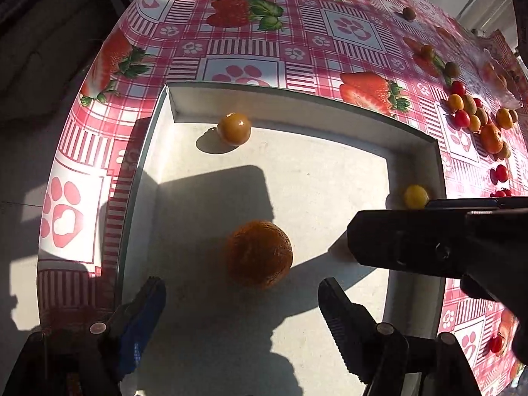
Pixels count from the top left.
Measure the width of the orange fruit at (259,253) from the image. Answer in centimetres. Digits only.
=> 3.6
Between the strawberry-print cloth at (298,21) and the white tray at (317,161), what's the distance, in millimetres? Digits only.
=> 180
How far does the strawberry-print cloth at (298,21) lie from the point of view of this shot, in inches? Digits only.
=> 7.7
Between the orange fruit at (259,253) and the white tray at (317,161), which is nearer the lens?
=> orange fruit
